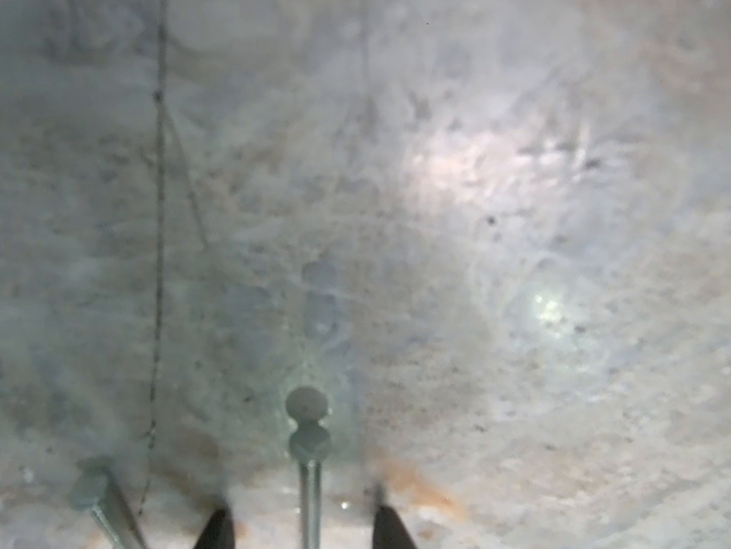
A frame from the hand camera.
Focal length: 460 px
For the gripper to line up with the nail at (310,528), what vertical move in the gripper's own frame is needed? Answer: 2 millimetres down
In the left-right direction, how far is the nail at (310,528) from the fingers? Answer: 2 millimetres to the right
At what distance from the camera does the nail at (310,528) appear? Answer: about 97 millimetres
